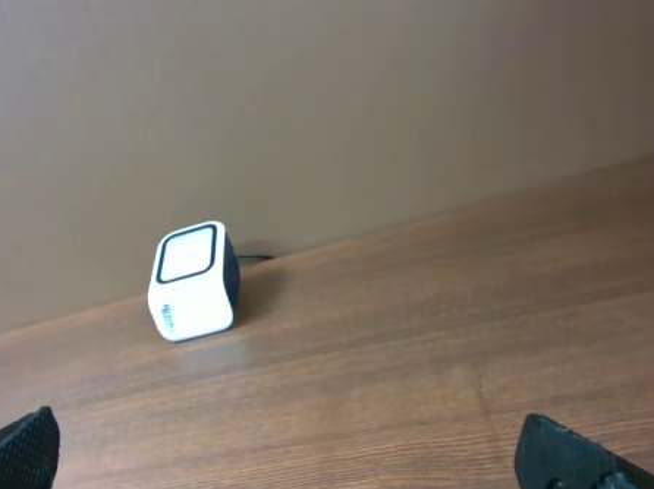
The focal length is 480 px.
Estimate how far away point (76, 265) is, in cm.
67.3
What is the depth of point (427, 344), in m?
0.394
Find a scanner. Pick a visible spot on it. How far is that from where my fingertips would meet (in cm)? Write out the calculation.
Where the fingertips would meet: at (286, 436), depth ≈ 9.5 cm
Scanner: at (191, 281), depth ≈ 50.6 cm
Forward = object depth - fingertip depth = 50.6 - 9.5 = 41.1 cm
Right of the fingertips ≈ -10.2 cm
Down from the fingertips ≈ -1.4 cm
Total distance = √(forward² + right² + down²) = √(41.1² + (-10.2)² + (-1.4)²) = 42.4 cm
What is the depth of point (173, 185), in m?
0.611
